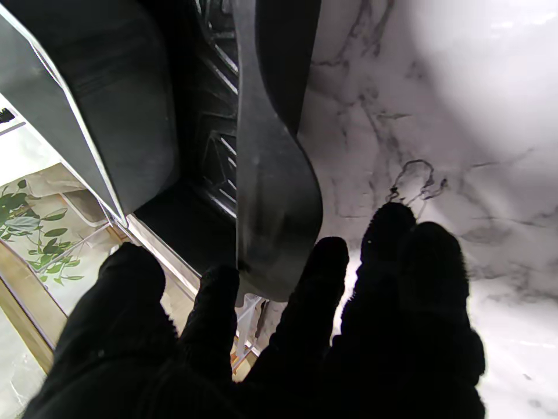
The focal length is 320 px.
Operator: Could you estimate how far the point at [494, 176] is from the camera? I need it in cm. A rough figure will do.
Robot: About 12cm.
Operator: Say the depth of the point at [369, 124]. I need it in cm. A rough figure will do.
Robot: About 14cm.
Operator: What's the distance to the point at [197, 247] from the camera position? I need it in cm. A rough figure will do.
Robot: About 25cm.
